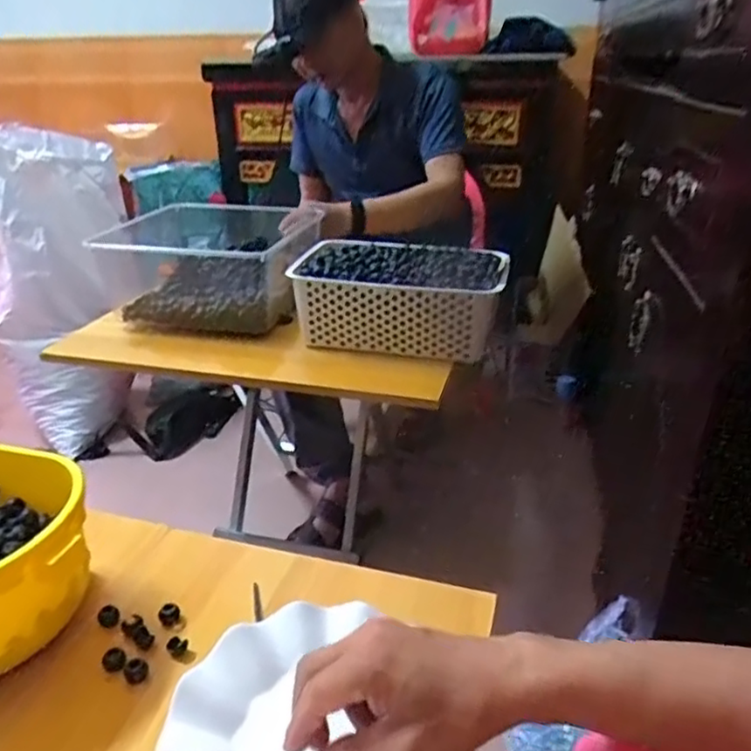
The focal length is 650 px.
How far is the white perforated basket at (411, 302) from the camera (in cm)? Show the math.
Edges: (284, 273), (500, 295)
Physical size ≈ 32.8 cm
Size in the image = √((500 − 284)² + (295 − 273)²) = 217 px
Distance from the camera = focal length × physical size / size in the image = 650 × 32.8 / 217 = 98.2 cm
